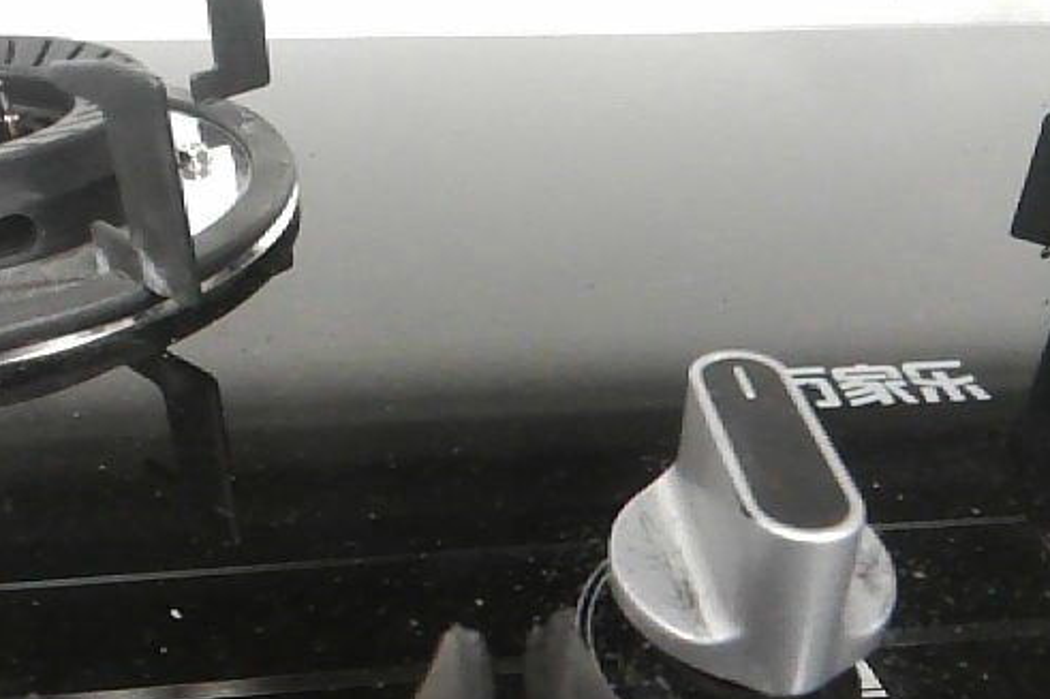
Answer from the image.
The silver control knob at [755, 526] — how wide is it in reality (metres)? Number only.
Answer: 0.039
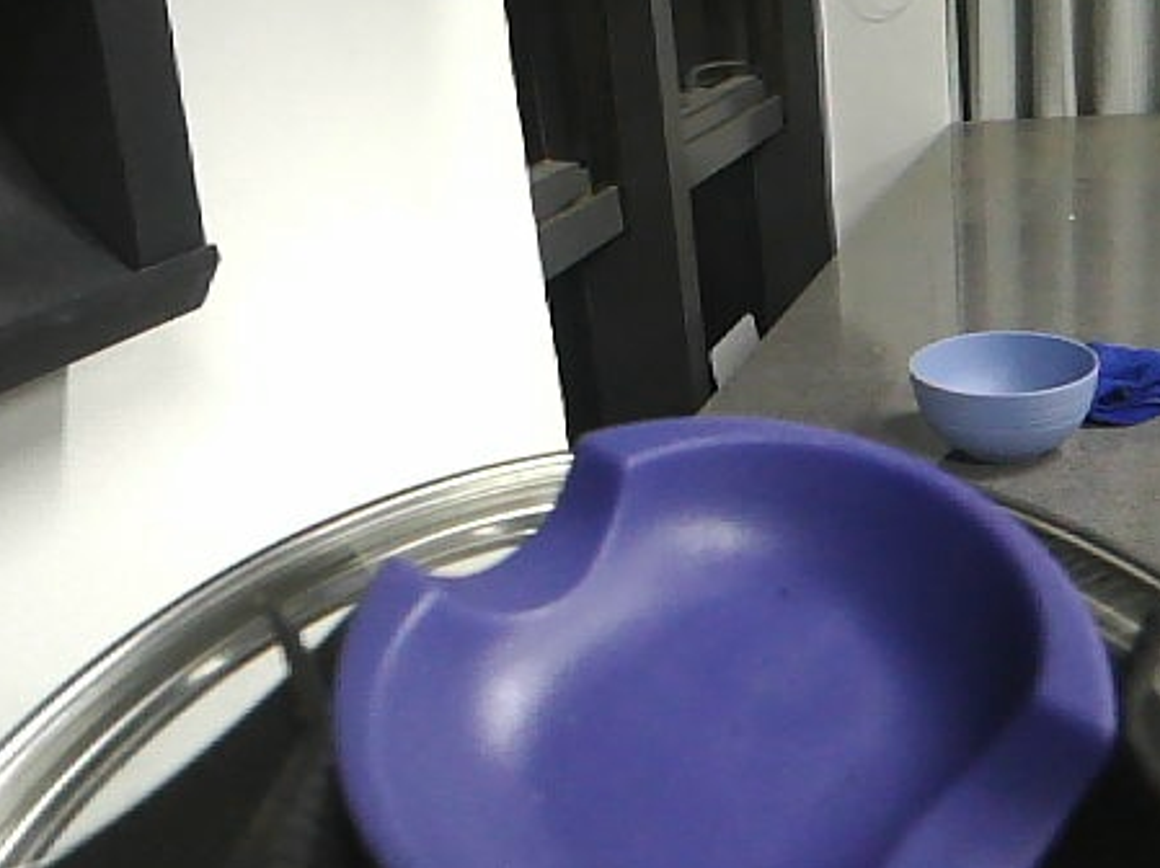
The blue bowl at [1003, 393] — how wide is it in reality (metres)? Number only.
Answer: 0.134
